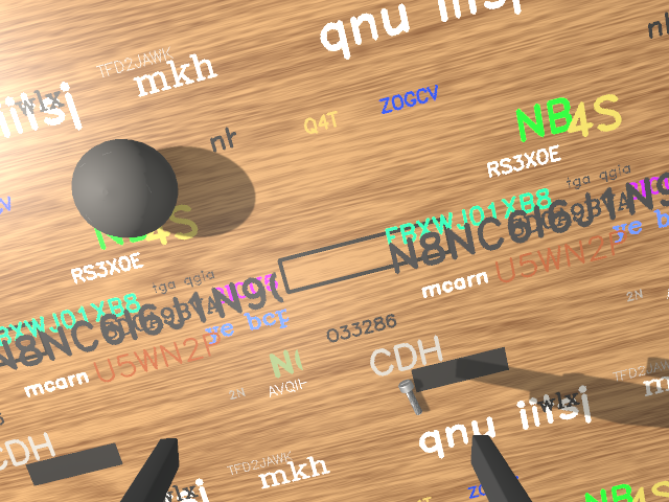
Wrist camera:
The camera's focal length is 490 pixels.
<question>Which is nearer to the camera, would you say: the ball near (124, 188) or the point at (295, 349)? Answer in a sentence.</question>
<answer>Looking at the ball near (124, 188) and the point at (295, 349), what sits nearer the lens is the ball near (124, 188).</answer>
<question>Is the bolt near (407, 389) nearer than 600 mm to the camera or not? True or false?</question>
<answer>True.</answer>
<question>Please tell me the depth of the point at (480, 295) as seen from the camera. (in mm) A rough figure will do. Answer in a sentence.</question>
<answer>The estimated depth of the point at (480, 295) from the camera is 259 mm.</answer>
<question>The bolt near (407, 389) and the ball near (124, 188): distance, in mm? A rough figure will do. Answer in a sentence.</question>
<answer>As the crow flies, the bolt near (407, 389) to the ball near (124, 188) is 169 mm.</answer>
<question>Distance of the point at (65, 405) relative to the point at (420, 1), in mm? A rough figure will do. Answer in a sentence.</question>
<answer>Between the point at (420, 1) and the point at (65, 405), the distance is 277 mm.</answer>
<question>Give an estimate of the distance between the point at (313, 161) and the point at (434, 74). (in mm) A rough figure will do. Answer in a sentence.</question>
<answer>From the point at (313, 161) to the point at (434, 74) it is 72 mm.</answer>
